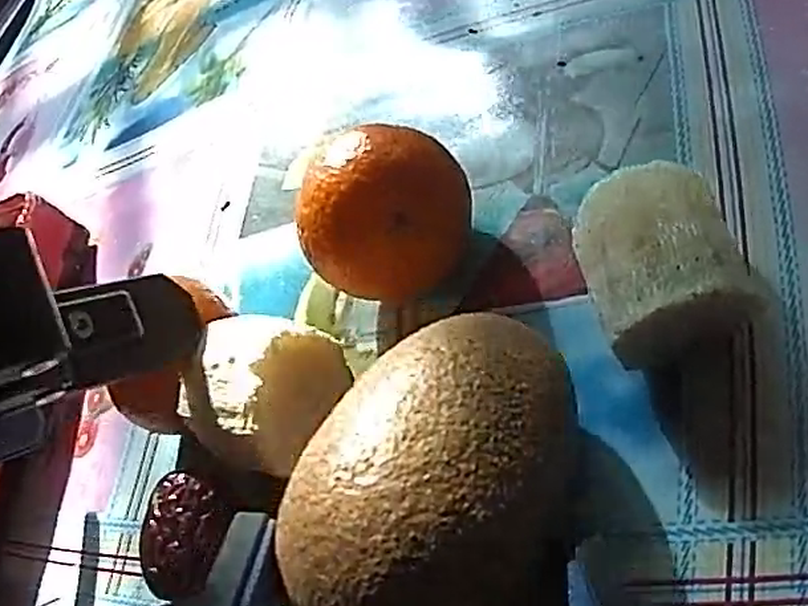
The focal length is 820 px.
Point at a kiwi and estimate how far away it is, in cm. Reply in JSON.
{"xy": [421, 515], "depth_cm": 10.3}
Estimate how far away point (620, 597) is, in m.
0.09
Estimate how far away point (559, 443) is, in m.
0.12
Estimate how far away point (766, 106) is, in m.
0.16
